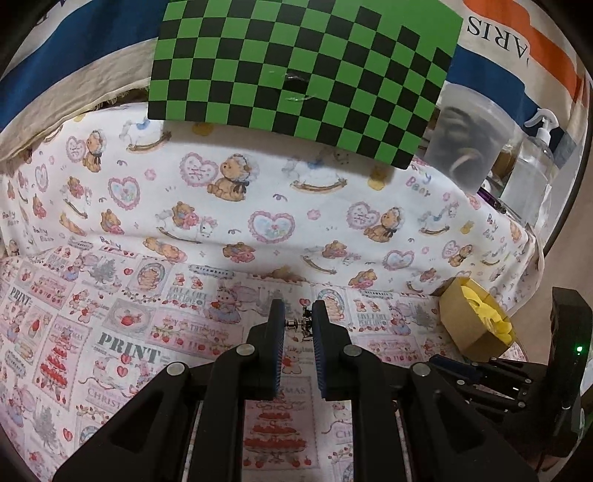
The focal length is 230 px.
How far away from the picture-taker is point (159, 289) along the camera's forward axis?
0.556 feet

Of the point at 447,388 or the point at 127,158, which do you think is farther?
the point at 127,158

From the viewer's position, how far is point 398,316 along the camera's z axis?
219mm

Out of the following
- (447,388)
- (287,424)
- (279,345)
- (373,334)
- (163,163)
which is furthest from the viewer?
(373,334)

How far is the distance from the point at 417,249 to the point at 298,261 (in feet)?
0.399

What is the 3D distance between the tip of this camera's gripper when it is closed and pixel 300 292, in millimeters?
83

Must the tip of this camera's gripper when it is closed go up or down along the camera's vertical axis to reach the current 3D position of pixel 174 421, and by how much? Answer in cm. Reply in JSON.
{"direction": "down", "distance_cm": 1.6}

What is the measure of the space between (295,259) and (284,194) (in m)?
0.068

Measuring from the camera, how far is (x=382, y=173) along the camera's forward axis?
156 millimetres

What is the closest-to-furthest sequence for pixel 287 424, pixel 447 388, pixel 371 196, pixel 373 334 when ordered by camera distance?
pixel 447 388
pixel 287 424
pixel 371 196
pixel 373 334

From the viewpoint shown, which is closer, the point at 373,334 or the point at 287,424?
the point at 287,424

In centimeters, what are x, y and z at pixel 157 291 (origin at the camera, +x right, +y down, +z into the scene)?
(-11.8, 3.8, 16.7)

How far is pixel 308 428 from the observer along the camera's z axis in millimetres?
117

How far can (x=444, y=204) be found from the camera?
17.6 cm

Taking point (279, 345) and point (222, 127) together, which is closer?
point (279, 345)

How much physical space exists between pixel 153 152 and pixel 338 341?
0.167 m

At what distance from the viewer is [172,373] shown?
63 mm

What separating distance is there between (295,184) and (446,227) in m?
0.159

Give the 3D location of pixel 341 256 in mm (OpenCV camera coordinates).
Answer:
(42, 8, 206)

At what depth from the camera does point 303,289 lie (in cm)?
21.7

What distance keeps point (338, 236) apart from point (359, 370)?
0.134 m

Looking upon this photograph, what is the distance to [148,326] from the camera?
13.9 cm

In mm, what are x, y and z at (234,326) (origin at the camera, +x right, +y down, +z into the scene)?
(-47, 62, 167)

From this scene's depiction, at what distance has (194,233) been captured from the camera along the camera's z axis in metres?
0.177

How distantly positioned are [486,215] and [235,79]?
0.851 feet

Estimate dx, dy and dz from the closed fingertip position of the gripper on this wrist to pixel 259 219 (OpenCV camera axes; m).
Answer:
(-0.027, -0.056, 0.044)

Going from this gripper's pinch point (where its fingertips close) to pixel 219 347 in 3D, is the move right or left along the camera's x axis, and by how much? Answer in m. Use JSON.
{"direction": "left", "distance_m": 0.055}
